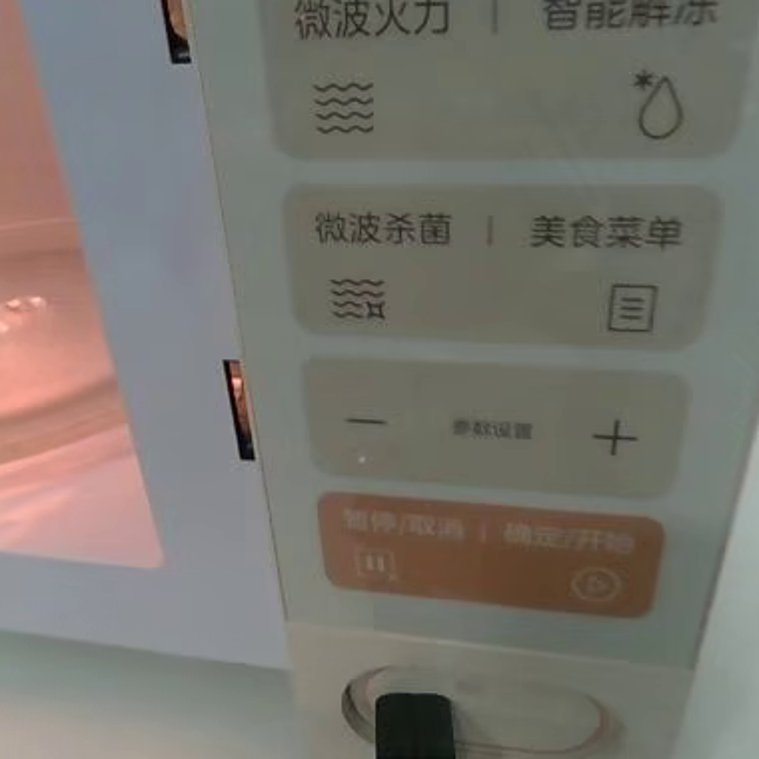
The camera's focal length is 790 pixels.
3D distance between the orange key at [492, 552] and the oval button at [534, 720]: 45mm.
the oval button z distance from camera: 161mm.
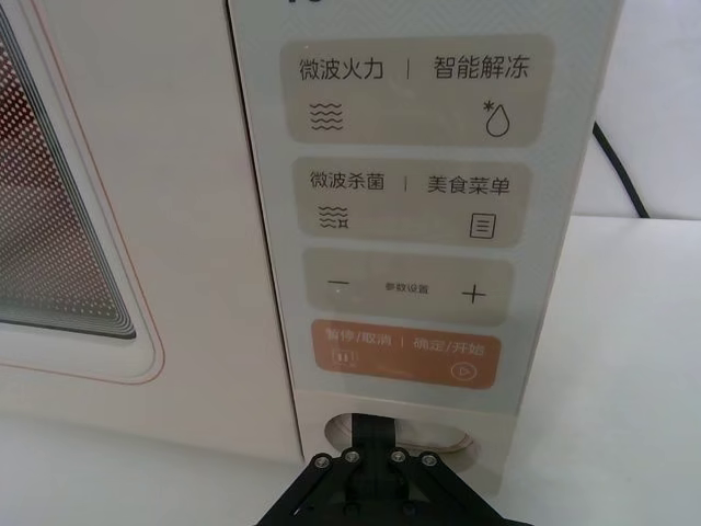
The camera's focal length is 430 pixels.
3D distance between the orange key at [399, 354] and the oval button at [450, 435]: 44mm.
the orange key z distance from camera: 139mm.
